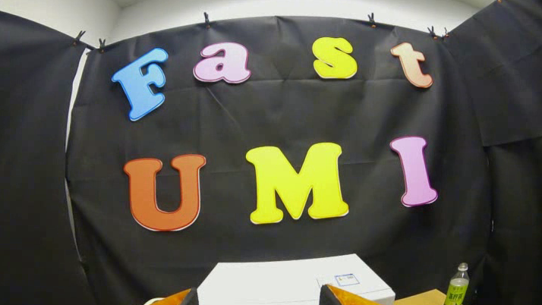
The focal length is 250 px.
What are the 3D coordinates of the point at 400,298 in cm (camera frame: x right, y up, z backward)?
(50.8, -60.4, -66.5)

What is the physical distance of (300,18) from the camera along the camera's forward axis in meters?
0.949

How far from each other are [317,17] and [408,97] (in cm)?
57.1

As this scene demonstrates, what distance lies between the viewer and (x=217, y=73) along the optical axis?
2.833 feet

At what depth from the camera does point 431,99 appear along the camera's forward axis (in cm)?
84.8

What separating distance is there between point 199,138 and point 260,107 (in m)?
0.244

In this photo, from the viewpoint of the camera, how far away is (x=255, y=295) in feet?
1.193

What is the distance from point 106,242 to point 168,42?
3.060 ft

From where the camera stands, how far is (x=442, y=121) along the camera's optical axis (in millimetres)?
814

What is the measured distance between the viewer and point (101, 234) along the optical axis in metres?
0.649

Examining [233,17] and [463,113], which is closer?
[463,113]

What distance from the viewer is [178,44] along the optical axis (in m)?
0.888

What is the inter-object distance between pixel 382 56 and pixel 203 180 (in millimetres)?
941

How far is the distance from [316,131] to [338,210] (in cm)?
31.7

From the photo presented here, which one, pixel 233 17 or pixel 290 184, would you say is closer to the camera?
pixel 290 184

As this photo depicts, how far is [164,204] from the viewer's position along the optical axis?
0.730 meters

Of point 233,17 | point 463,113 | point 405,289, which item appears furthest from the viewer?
point 233,17

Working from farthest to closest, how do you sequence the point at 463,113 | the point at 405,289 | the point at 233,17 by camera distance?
the point at 233,17
the point at 463,113
the point at 405,289

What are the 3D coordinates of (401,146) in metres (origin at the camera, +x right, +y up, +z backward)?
(0.483, 0.039, -0.808)

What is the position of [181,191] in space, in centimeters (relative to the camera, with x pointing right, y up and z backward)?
(-29.3, -14.0, -74.8)

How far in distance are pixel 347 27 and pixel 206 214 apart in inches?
42.73

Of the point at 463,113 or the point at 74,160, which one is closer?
the point at 74,160

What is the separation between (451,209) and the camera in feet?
2.383
